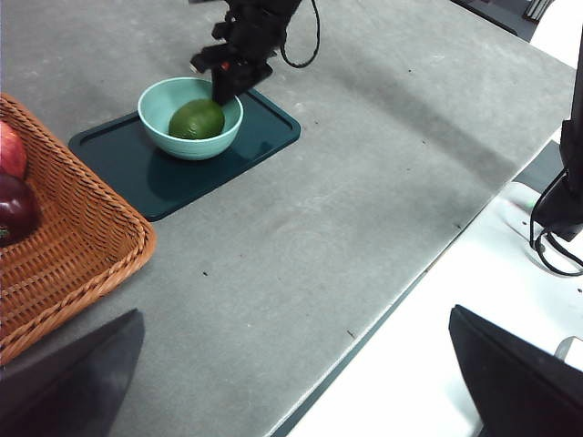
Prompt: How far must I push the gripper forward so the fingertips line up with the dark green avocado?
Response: 39.5 centimeters

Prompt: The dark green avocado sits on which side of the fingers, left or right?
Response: left

